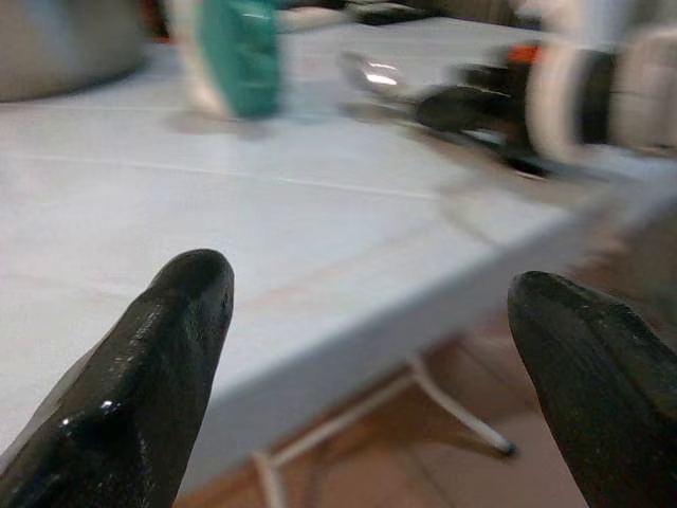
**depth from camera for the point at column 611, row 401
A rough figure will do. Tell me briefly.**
About 6 cm.

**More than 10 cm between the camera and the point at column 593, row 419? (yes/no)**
No

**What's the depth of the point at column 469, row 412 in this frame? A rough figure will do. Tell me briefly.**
It's roughly 90 cm from the lens.

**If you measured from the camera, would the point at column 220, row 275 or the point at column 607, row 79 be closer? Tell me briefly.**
Going with the point at column 220, row 275.

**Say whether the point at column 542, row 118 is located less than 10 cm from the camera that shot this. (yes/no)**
No

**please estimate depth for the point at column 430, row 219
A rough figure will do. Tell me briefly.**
21 cm, roughly.

